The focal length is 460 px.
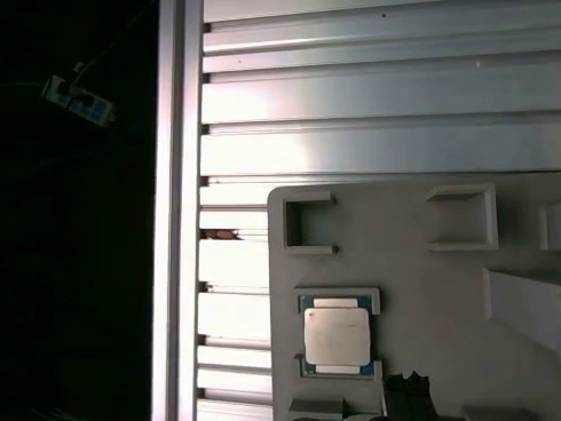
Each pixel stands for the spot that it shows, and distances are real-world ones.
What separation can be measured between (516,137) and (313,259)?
152 mm

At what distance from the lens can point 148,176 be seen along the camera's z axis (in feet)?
3.83

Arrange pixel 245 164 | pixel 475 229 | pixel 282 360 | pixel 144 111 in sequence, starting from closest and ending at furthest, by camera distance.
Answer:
pixel 475 229
pixel 282 360
pixel 245 164
pixel 144 111

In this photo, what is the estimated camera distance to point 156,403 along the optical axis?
0.33 metres

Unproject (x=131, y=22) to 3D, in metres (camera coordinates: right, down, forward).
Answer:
(-0.405, -0.510, 1.211)

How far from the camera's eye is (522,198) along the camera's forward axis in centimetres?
29.1

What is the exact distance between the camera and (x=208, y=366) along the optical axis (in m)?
0.33

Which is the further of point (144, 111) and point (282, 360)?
point (144, 111)

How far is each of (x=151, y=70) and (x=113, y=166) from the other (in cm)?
27.4

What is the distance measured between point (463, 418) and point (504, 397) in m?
0.03

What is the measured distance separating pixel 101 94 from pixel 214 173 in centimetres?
102.1

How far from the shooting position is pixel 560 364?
0.28 m

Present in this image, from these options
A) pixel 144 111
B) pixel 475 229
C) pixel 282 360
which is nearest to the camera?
pixel 475 229

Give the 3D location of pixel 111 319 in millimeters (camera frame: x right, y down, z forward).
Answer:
(-443, 287, 1157)

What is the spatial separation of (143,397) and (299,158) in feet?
3.33

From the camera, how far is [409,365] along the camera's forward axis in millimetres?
295

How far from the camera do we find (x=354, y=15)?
32.5 centimetres

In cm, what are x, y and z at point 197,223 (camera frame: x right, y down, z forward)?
(-6.2, 1.0, 33.4)

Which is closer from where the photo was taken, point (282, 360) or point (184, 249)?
point (282, 360)

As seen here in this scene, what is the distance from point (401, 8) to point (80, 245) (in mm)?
1096

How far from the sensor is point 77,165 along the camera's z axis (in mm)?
1210

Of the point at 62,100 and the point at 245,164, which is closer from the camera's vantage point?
the point at 245,164

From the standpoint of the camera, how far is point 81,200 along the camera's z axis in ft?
3.93
